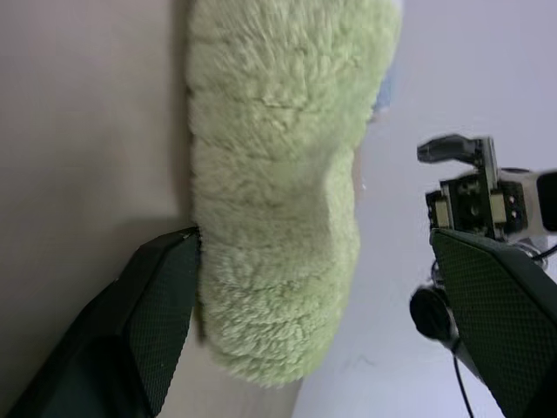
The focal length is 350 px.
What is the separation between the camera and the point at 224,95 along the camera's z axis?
7.9 cm

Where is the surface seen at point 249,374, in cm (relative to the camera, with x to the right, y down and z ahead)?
(-1.0, 5.1, 10.6)

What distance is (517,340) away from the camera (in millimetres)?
66

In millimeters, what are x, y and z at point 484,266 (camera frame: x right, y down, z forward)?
(45, 13, 76)

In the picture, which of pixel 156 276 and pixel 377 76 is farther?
pixel 377 76

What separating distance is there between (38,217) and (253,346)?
6.8cm

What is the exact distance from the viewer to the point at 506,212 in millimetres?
232

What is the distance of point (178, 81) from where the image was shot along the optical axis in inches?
3.39

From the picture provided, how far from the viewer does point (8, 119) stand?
2.18 inches

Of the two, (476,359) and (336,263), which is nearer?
(476,359)

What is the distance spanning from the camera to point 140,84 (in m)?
0.077

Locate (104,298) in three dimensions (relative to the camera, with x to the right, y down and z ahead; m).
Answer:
(-0.032, 0.016, 0.062)

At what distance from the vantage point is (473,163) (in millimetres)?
247

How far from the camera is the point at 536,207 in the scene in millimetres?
234

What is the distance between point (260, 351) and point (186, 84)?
81 mm

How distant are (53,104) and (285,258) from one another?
6.4 cm

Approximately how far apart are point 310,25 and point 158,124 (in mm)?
42

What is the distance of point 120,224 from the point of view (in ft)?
0.255

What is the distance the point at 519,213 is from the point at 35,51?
27.1 cm

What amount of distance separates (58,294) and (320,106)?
70 mm
